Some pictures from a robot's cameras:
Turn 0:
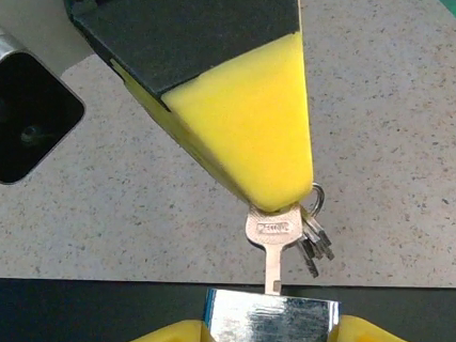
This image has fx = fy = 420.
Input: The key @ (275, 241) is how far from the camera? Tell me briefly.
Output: Approximately 10.0 centimeters.
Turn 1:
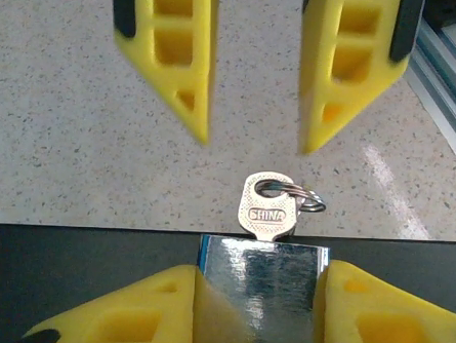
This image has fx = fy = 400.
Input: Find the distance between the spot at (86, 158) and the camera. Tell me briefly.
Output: Its depth is about 33.0 centimeters.
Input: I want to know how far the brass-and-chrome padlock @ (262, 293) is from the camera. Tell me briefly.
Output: About 8.6 centimeters.
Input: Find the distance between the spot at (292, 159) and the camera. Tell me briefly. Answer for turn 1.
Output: 31.9 centimeters or so.
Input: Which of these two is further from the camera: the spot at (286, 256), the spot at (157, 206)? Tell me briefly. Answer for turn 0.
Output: Farther: the spot at (157, 206)
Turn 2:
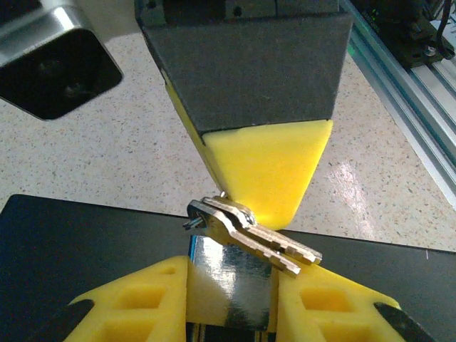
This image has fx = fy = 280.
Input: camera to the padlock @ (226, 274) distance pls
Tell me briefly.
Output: Roughly 8.4 centimeters.
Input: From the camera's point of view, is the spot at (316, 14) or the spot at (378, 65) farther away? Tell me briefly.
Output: Looks like the spot at (378, 65).
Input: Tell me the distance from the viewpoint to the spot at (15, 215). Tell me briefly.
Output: The camera is 12.4 centimeters from the spot at (15, 215).
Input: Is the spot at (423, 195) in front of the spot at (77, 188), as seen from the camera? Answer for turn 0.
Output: yes
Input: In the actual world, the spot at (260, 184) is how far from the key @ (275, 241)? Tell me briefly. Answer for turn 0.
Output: It's about 1.4 centimeters.
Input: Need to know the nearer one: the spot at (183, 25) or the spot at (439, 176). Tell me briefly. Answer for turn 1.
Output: I'd say the spot at (183, 25).
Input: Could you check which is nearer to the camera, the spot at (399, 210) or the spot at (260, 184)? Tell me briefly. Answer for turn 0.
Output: The nearer one is the spot at (260, 184).
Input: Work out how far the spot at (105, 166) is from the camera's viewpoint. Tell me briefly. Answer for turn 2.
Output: Roughly 33.7 centimeters.
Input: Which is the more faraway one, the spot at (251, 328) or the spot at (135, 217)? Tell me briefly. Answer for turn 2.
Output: The spot at (135, 217) is further away.
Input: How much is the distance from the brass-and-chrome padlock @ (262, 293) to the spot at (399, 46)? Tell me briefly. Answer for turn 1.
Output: They're about 7.3 centimeters apart.
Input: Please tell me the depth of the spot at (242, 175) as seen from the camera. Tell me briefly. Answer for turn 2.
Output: The camera is 7.7 centimeters from the spot at (242, 175).
